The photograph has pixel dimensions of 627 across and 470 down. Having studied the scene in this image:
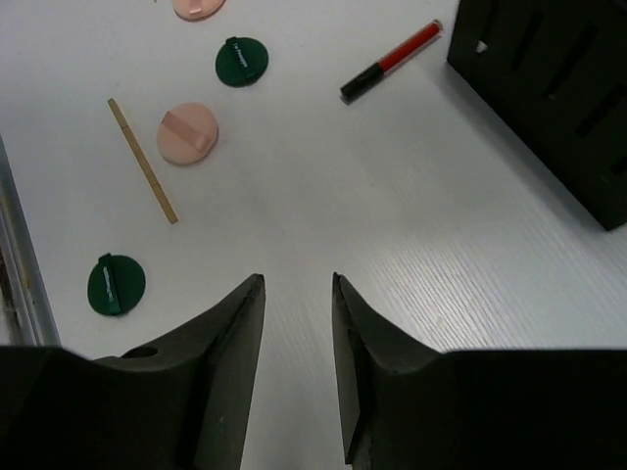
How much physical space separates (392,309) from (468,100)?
0.604 ft

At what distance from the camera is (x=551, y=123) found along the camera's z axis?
25.9 cm

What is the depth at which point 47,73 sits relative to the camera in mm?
405

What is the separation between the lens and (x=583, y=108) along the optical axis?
8.93 inches

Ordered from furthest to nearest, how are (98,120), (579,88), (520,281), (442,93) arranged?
(98,120) → (442,93) → (520,281) → (579,88)

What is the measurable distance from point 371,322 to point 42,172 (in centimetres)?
40.4

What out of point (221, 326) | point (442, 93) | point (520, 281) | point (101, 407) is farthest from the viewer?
point (442, 93)

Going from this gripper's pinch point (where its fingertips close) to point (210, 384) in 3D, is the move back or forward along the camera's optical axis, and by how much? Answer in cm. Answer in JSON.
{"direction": "back", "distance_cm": 7.6}

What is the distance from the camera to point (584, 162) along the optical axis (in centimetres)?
25.2

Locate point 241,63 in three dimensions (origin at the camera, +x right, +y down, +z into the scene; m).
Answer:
(-0.067, -0.165, 0.354)

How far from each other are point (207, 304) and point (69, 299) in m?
0.130

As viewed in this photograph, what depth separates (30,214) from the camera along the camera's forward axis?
36.2 centimetres

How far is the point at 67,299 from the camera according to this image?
332 mm

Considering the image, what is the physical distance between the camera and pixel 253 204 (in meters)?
0.325

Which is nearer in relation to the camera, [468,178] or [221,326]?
[221,326]

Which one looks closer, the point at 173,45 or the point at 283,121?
the point at 283,121

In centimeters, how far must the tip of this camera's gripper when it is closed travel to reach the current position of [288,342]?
15.3

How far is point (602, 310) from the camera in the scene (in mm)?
259

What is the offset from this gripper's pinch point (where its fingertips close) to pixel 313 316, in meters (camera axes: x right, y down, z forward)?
(0.006, 0.041, 0.142)

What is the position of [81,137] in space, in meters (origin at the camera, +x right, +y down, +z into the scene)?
(-0.229, -0.102, 0.375)

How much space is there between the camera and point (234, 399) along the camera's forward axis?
95 millimetres

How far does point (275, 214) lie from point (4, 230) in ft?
0.879

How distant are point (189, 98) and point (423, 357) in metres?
0.360

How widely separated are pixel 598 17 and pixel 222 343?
23.2cm

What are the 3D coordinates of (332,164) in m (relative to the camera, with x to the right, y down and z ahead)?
(0.016, -0.064, 0.321)

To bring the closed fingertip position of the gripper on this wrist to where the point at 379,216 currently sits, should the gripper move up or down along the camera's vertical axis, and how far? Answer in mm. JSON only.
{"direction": "up", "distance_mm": 35}

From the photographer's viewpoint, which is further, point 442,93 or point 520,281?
point 442,93
